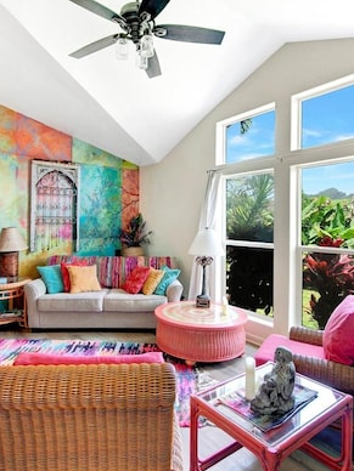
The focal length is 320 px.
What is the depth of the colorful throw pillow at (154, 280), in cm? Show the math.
Edge pixels: (158, 269), (147, 295)
Actual size ≈ 37.3 cm
Size in the image = √((158 - 147)² + (295 - 269)²) = 28 px
Depth = focal length · actual size / size in the image = 320 · 37.3 / 28 = 426.3 cm
